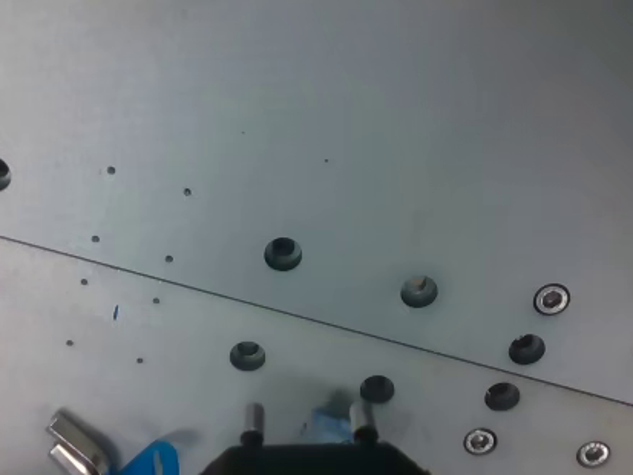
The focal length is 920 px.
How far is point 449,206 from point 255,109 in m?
0.103

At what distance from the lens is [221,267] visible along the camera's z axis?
450 mm

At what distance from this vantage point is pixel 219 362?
1.552 feet

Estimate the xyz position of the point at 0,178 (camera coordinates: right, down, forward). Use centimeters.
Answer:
(-14.6, -2.7, 43.0)

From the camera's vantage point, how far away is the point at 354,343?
471 mm

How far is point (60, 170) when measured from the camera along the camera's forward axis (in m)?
0.427

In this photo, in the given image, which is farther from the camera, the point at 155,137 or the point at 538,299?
the point at 538,299

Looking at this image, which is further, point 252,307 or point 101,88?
point 252,307

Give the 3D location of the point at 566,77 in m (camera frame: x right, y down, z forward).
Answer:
(0.110, -0.070, 0.419)

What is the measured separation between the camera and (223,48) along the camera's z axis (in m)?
0.407

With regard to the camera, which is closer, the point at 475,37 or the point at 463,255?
the point at 475,37

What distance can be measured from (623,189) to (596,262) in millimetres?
39

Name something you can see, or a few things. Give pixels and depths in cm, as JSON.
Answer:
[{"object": "desk", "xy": [409, 111], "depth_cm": 42.1}]

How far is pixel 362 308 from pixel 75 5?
19.4 cm

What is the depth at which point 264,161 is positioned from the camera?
0.429 meters

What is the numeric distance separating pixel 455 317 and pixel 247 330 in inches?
4.14

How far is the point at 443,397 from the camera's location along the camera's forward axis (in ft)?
1.598

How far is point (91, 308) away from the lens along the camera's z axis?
0.457 metres
